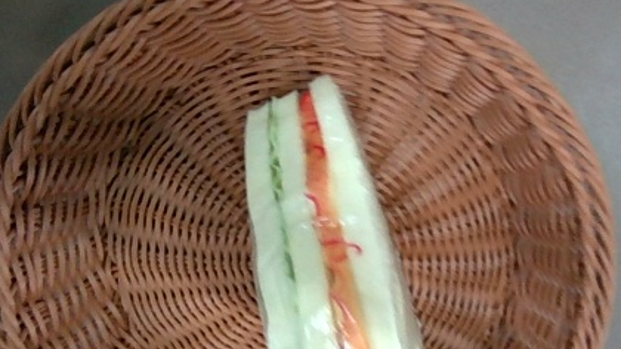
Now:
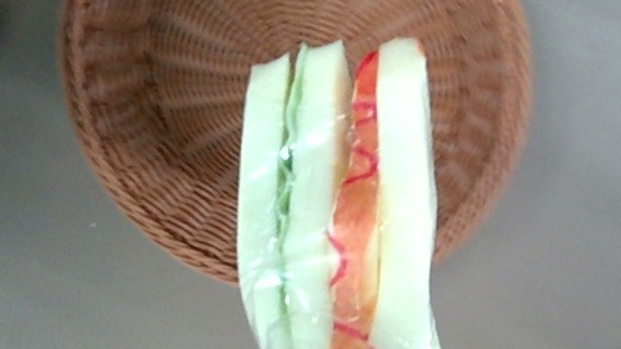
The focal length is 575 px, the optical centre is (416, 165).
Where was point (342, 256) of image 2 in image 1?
moved
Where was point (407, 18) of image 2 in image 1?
[443, 182]
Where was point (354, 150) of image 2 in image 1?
moved
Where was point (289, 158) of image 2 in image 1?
moved
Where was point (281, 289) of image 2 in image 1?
moved
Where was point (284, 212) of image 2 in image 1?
moved
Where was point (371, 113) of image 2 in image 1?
moved
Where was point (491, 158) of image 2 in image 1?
out of view
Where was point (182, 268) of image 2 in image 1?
out of view
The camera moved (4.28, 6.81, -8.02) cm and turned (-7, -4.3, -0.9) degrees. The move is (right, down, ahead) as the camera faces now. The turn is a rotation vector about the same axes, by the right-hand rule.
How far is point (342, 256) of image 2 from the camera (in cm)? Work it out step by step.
Match in image 1: it moved, so can't triangulate
Estimated depth ≈ 12.6 cm
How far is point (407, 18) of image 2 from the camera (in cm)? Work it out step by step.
Match in image 1: (443, 182)
Lens distortion: small
With the camera's turn undone = (443, 182) rotated by (7, 4.3, 0.9) degrees = (487, 112)
Shift in y = 112 - 18 = 94 px
Pixels from centre = 112 - 165 = -53 px
Depth = (focal length * move down - pixels from centre * move ahead) / shift = (575 * 6.81 - (-53) * (-8.02)) / 94 = (3915.75 - 425.06) / 94 = 3490.69 / 94 = 37.1 cm
